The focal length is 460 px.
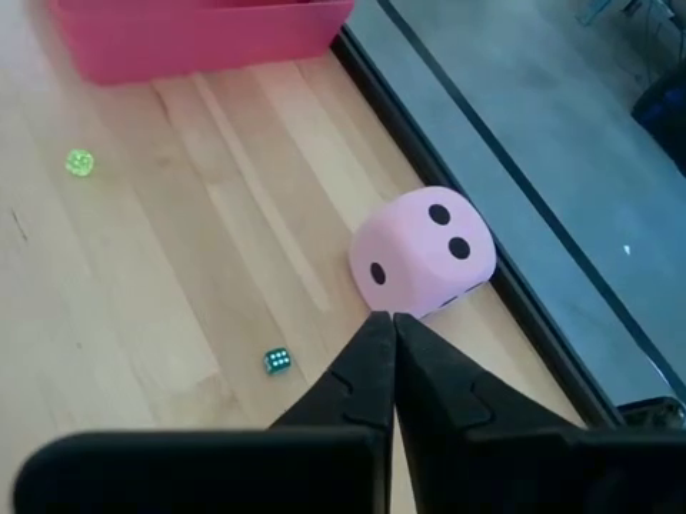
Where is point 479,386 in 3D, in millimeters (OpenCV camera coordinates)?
(21, 19, 69)

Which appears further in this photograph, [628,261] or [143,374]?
[628,261]

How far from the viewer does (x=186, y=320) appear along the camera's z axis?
0.309m

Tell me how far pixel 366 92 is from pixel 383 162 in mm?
82

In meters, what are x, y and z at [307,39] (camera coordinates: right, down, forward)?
(-0.033, -0.206, 0.439)

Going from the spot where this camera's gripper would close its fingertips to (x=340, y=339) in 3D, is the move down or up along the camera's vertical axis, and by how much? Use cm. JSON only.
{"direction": "down", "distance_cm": 4.1}

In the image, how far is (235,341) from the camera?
314 millimetres

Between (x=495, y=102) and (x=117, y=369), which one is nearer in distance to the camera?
(x=117, y=369)

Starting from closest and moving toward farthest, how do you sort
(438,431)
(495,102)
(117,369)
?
(438,431), (117,369), (495,102)

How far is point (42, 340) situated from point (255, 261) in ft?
0.458

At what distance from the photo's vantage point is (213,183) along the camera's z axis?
36.4cm

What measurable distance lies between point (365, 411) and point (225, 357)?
0.854ft

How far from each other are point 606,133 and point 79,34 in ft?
7.643

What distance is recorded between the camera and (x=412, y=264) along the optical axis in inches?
12.28

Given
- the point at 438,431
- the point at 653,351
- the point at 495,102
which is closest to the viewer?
the point at 438,431

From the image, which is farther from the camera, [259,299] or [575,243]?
[575,243]

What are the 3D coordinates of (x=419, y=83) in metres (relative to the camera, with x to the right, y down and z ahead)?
(0.309, -0.701, 1.869)

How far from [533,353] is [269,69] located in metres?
0.352

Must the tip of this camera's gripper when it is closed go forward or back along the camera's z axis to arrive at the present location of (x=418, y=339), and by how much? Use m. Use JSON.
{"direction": "back", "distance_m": 0.020}

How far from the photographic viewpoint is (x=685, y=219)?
6.673ft

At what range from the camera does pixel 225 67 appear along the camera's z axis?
0.419 metres

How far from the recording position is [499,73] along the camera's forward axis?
81.44 inches

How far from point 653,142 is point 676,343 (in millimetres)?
1120

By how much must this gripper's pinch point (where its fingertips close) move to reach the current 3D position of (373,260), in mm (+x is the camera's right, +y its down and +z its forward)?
(9, -16, 228)

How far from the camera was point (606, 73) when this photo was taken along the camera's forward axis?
94.19 inches

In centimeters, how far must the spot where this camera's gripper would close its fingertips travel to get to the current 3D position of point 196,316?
23.3

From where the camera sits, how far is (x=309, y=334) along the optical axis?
1.094 ft
